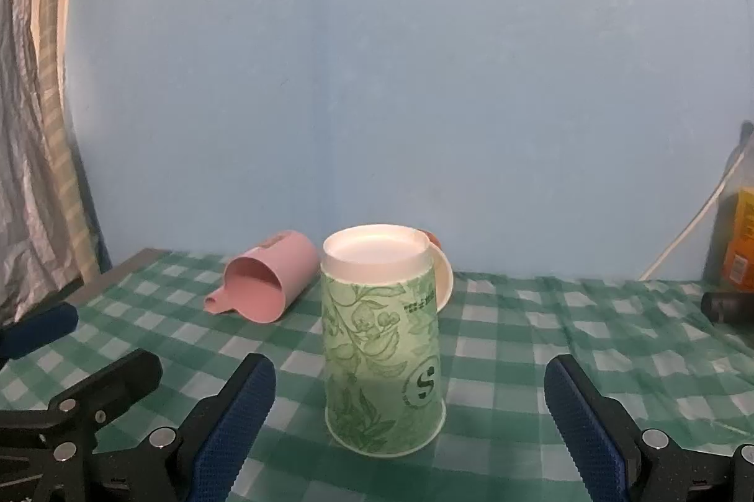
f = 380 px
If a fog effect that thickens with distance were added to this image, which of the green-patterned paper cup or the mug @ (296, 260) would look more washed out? The mug.
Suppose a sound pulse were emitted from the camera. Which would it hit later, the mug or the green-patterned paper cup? The mug.
